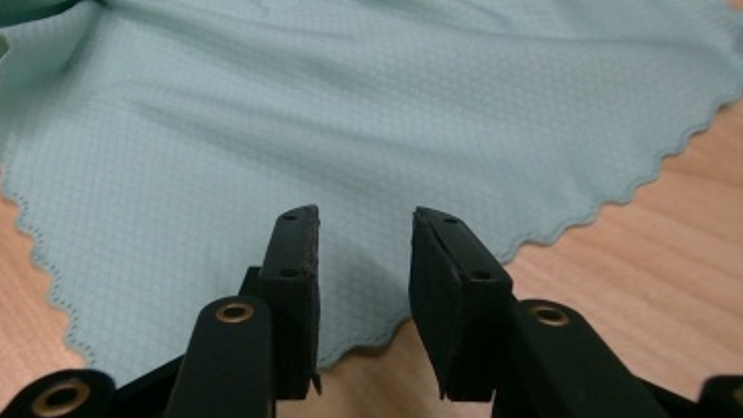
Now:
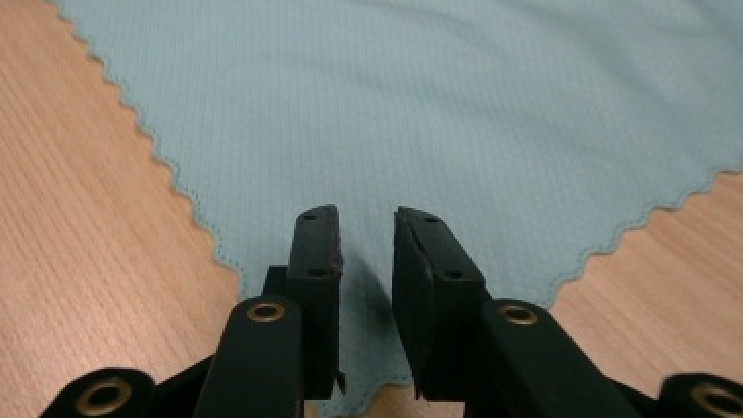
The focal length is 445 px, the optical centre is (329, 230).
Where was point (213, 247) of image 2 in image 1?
out of view
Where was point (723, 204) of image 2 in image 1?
[596, 274]
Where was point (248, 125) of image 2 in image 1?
[62, 250]
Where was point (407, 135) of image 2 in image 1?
[243, 238]
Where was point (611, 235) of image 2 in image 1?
hidden
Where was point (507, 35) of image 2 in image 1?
[361, 93]
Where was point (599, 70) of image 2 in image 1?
[461, 123]
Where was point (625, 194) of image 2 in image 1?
hidden
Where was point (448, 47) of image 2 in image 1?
[294, 118]
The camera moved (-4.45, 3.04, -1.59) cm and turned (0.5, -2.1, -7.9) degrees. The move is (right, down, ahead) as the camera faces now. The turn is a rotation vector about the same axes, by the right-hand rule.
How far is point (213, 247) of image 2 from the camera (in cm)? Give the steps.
In image 1: out of view, so can't triangulate
Estimated depth ≈ 12.2 cm
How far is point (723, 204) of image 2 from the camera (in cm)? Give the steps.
In image 1: (596, 274)
Lens distortion: small
With the camera's turn undone = (596, 274) rotated by (-0.5, 2.1, 7.9) degrees = (610, 317)
Disparity in x = 610 − 723 = -113 px
Pixels from centre = 610 − 329 = 281 px
Depth = (focal length × move right − pixels from centre × move ahead) / disparity = (445 × (-4.45) − 281 × (-1.59)) / (-113) = (-1980.25 − (-446.79)) / (-113) = -1533.46 / (-113) = 13.6 cm
